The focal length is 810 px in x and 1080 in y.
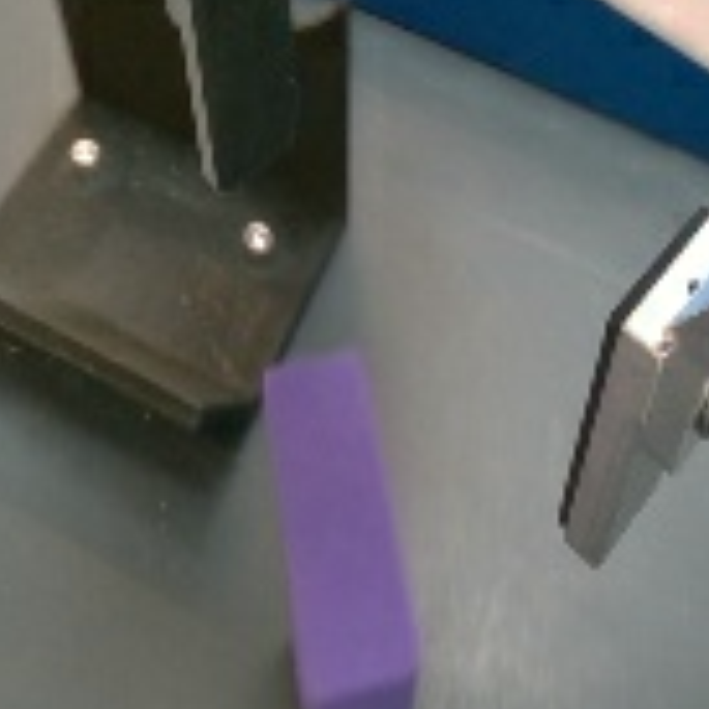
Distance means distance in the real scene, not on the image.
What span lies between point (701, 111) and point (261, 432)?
201 millimetres

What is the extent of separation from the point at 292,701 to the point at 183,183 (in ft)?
0.518

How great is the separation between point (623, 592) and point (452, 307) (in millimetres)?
98

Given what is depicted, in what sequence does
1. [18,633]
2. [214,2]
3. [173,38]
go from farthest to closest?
[173,38]
[18,633]
[214,2]

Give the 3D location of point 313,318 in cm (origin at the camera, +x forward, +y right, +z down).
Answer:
(29.6, -1.5, -0.9)

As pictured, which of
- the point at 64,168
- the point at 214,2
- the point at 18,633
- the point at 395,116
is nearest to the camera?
the point at 214,2

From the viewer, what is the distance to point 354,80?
356 millimetres

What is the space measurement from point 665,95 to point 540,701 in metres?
0.196

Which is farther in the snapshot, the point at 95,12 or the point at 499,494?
the point at 95,12

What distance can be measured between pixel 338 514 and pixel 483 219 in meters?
0.191

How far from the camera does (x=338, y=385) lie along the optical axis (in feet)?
0.525

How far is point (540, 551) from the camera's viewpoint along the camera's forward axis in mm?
254

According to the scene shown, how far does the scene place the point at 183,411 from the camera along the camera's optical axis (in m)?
0.234

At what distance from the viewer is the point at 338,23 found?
0.868 feet

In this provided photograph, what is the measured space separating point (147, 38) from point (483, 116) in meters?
0.137

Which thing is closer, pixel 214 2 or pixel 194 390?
pixel 214 2

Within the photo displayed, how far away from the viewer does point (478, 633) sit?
0.791 feet

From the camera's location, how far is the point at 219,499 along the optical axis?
261mm

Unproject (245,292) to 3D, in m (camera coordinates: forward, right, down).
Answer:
(0.292, -0.039, -0.016)

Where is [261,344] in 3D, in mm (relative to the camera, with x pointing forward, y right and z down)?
(281, -32, -2)

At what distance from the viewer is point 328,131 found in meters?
0.290

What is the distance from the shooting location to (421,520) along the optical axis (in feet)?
0.849
